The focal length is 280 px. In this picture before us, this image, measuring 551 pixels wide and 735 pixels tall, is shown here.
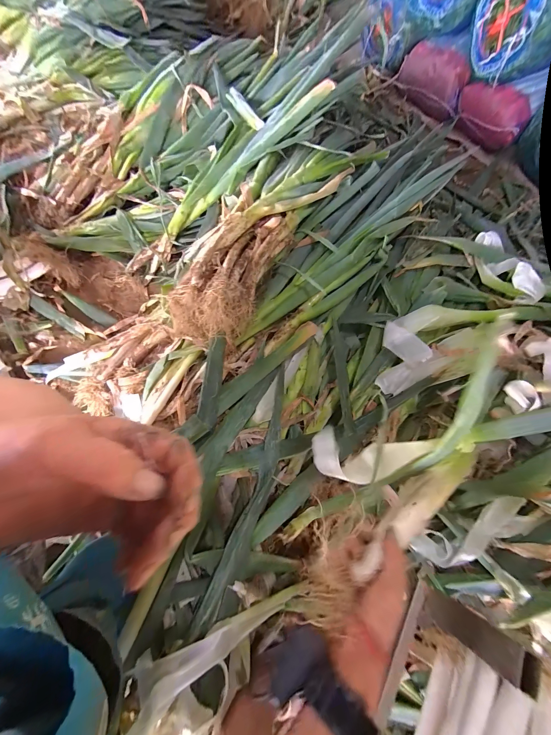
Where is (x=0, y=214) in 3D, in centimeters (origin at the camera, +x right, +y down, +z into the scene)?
(-84.7, -47.0, 85.7)

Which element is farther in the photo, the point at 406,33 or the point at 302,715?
the point at 406,33

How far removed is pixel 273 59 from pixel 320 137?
23.0 centimetres

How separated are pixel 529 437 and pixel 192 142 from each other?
1076 mm

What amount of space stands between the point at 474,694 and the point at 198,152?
1.20 m

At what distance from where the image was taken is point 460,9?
2.953 ft

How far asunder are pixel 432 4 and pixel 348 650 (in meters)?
1.65

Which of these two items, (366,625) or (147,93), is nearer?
(366,625)

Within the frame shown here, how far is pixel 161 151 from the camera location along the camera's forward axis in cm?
80.6

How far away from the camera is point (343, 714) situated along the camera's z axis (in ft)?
0.85

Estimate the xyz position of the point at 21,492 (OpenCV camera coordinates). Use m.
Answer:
(-0.129, 0.063, 0.141)

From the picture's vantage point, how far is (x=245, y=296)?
0.54 metres

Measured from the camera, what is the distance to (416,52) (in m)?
1.04

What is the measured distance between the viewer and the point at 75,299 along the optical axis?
80.6 centimetres

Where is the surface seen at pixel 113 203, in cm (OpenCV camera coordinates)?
(-48.3, -48.9, 82.9)

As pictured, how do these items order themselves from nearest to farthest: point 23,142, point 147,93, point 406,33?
point 147,93
point 23,142
point 406,33

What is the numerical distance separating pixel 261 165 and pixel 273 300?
0.37 meters

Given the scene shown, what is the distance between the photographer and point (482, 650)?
0.34 meters

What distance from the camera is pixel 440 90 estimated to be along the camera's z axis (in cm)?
100.4

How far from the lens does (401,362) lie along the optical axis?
63.1 cm

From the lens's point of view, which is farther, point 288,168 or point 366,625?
point 288,168

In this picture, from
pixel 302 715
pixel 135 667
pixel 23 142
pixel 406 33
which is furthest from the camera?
pixel 406 33

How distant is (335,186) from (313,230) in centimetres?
12.7
